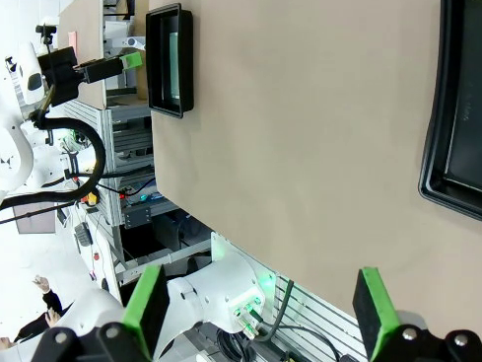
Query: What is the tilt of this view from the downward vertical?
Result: Around 54 deg
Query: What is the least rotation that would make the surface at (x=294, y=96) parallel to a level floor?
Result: Around 0 deg
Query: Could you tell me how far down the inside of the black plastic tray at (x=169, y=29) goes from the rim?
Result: Around 2.8 cm
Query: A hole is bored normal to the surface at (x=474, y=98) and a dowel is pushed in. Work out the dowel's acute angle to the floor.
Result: Around 89 deg
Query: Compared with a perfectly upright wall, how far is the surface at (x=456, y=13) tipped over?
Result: Around 10 deg
